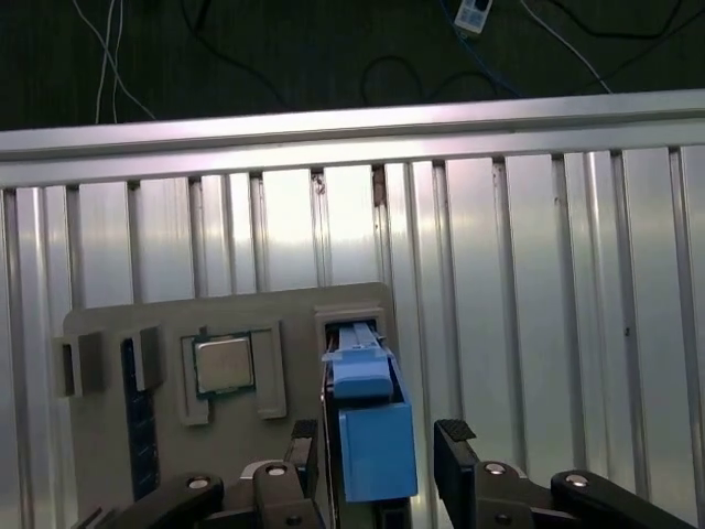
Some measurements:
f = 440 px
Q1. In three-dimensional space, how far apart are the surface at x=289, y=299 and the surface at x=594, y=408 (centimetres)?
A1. They're about 21.3 cm apart.

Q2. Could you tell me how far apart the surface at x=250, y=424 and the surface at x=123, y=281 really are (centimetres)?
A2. Best guess: 12.3 cm.

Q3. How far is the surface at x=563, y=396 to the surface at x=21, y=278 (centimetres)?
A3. It's about 36.4 cm.

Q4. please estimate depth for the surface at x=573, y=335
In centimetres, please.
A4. Close to 28.9 cm.

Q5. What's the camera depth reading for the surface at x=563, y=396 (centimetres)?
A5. Roughly 28.7 cm from the viewpoint.

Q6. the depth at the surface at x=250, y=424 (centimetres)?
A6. About 27.2 cm.

